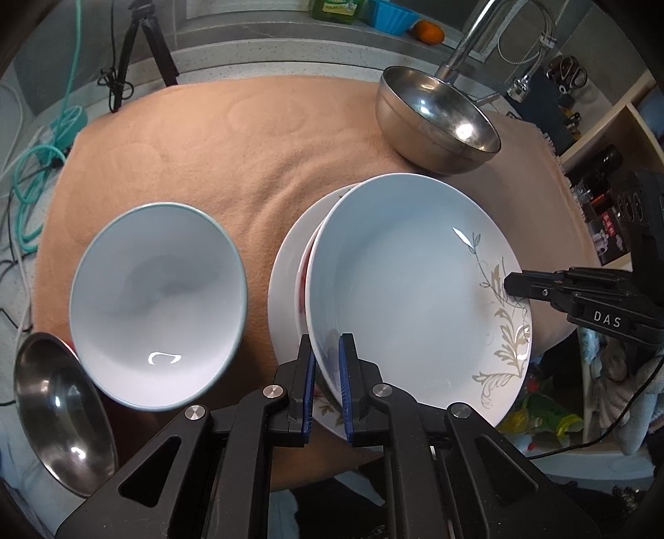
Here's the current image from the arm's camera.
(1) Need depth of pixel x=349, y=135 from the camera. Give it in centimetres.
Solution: It's roughly 24.0 cm from the lens.
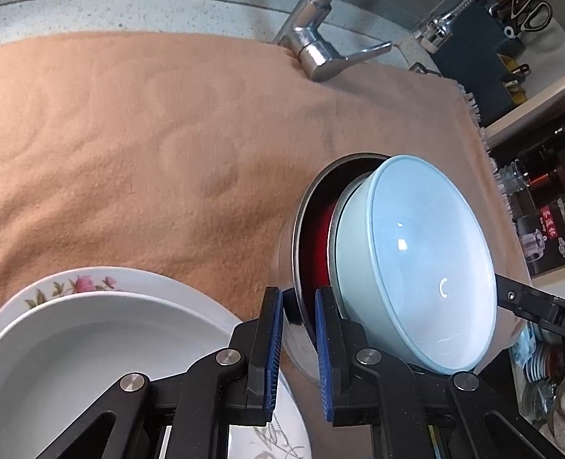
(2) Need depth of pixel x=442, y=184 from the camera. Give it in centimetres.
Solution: It's roughly 15.4 cm from the lens.
